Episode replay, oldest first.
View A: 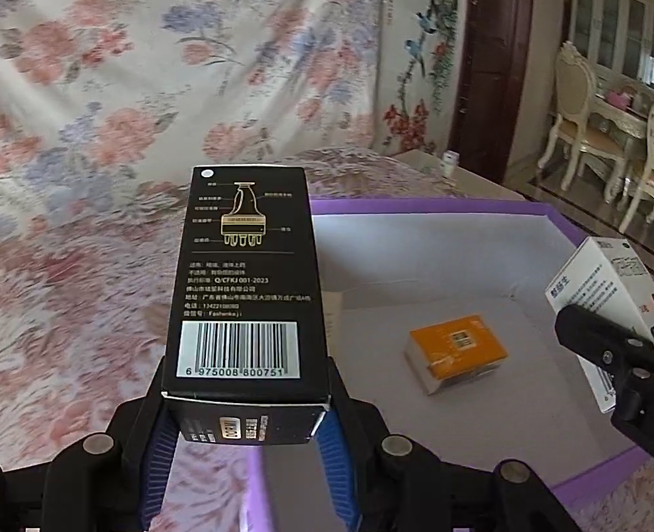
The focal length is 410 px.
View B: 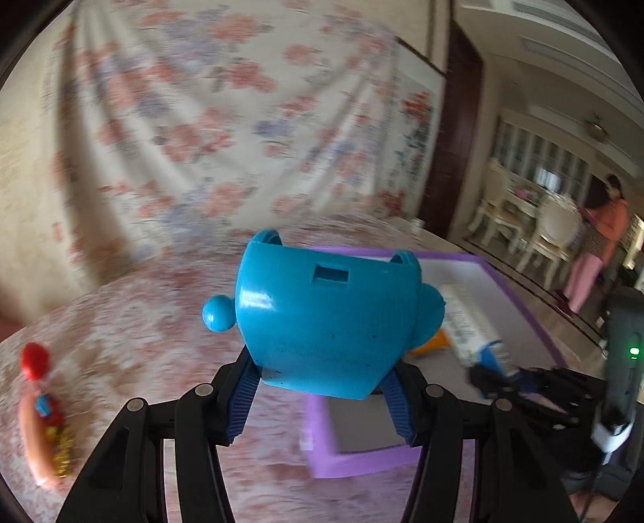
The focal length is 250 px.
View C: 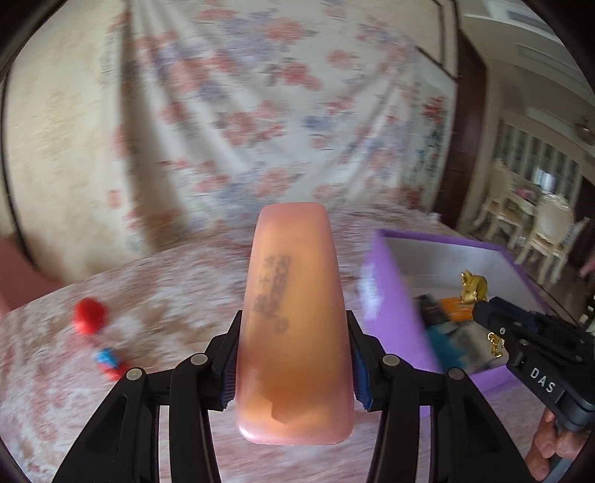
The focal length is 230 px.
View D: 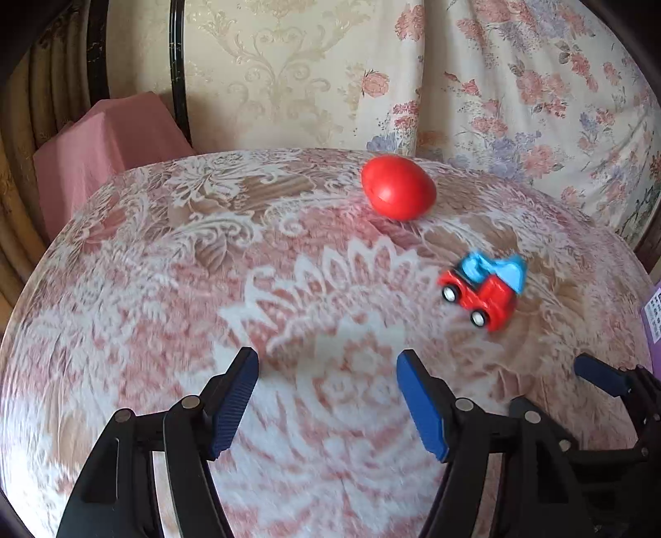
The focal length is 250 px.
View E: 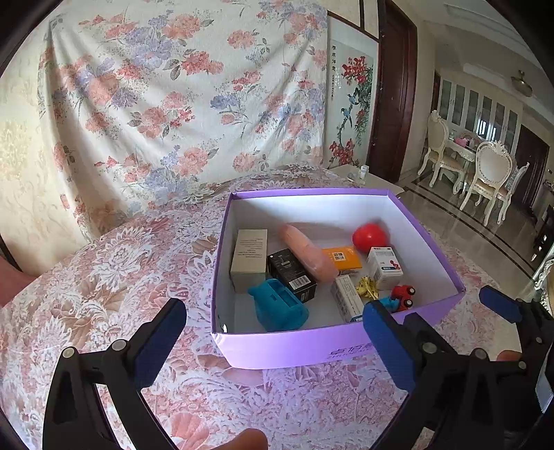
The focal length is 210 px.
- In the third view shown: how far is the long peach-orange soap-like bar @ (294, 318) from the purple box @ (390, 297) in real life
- 188 mm
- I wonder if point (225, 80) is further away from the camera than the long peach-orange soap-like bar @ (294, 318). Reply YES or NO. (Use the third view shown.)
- YES
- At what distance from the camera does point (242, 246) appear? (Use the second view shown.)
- 510 mm
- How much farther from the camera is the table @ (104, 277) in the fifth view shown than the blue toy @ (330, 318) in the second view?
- 276 mm
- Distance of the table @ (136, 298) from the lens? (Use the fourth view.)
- 140 mm
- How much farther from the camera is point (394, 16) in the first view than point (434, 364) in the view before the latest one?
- 957 mm
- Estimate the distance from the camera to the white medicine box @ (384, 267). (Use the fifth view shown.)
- 304 mm
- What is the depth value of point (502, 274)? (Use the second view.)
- 2170 mm
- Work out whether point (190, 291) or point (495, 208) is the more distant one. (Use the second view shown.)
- point (495, 208)
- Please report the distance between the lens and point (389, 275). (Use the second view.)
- 71 mm
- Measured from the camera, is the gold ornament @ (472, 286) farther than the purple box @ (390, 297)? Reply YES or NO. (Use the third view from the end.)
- NO
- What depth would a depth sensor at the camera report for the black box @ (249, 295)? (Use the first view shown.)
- 99 mm
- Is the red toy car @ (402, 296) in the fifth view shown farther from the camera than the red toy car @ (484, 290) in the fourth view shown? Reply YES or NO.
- YES
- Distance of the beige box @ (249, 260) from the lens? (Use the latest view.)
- 309 mm
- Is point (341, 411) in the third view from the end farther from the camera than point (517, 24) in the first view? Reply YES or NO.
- NO
